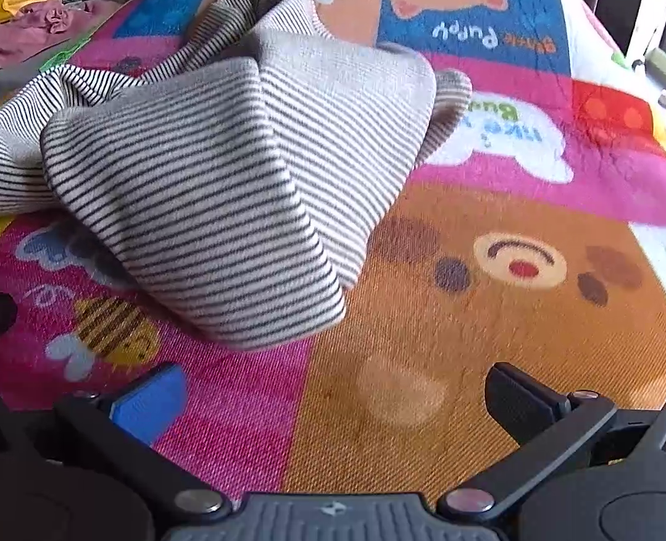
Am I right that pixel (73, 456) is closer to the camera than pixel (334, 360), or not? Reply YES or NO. YES
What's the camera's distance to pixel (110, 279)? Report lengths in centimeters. roughly 20.4 centimetres
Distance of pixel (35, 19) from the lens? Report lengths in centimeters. roughly 73.0 centimetres
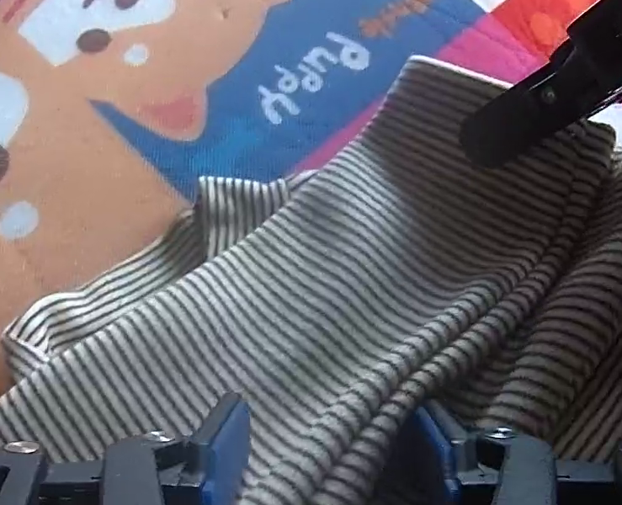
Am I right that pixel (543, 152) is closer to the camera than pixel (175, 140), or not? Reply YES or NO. YES
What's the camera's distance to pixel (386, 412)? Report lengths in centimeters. roughly 14.1 centimetres
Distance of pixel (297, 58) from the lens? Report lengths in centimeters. roughly 28.9 centimetres
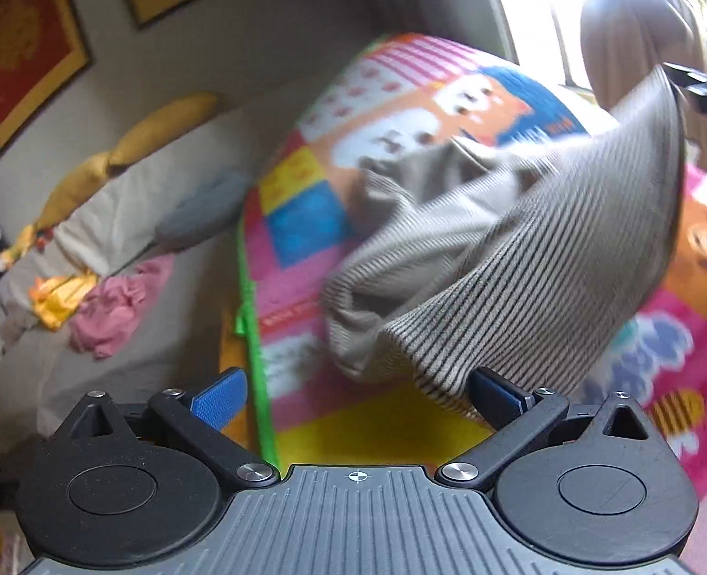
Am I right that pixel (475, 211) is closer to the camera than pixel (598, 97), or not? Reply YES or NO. YES
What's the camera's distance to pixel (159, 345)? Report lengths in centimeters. roughly 60.3 centimetres
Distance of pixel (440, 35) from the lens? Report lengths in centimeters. roughly 64.5 centimetres
